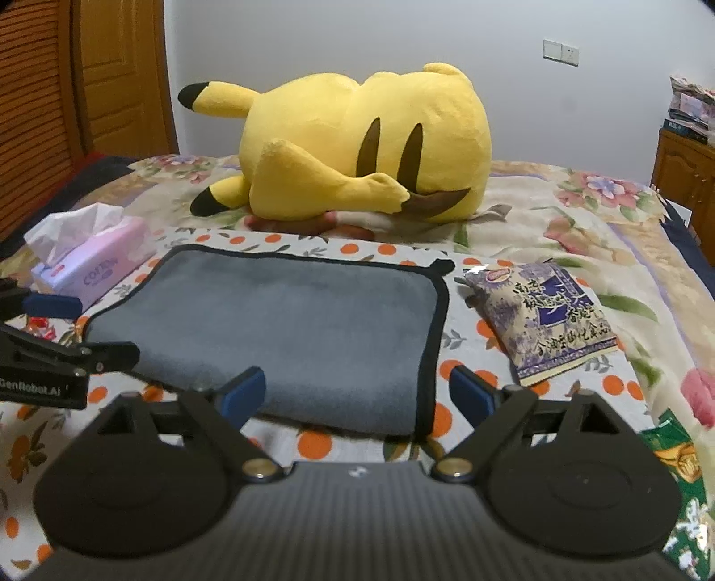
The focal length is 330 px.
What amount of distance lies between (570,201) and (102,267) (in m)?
0.783

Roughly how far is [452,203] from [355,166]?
13.8 centimetres

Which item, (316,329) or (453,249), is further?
(453,249)

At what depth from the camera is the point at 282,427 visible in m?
0.191

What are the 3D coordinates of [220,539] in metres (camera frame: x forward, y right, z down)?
(0.036, -0.021, 0.037)

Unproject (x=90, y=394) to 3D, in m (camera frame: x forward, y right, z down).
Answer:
(0.194, -0.219, 0.083)

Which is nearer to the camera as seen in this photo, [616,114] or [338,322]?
[338,322]

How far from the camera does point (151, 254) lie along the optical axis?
1.213 feet

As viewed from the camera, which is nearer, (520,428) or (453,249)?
(520,428)

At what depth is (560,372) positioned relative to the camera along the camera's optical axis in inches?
8.48

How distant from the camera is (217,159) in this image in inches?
30.81

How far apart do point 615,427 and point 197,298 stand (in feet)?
1.011

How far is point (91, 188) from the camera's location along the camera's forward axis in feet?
1.912

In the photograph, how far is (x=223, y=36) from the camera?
1.187 metres

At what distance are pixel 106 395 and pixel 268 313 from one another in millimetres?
157

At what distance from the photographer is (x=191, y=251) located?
0.348 metres

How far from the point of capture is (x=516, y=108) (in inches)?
45.46
